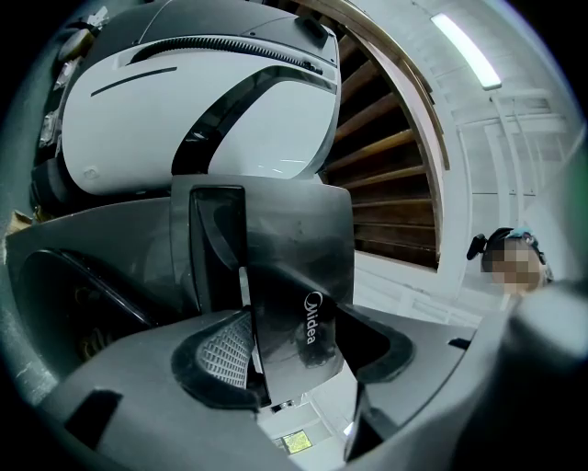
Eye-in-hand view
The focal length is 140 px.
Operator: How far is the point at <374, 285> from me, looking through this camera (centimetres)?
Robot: 183.5 cm
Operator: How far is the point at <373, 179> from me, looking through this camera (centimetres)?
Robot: 119.2 cm
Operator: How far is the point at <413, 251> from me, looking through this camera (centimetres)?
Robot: 128.2 cm
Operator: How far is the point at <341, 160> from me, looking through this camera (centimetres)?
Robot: 131.4 cm
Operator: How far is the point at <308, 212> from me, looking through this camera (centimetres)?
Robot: 9.0 cm
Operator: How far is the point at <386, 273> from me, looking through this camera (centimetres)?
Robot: 146.3 cm
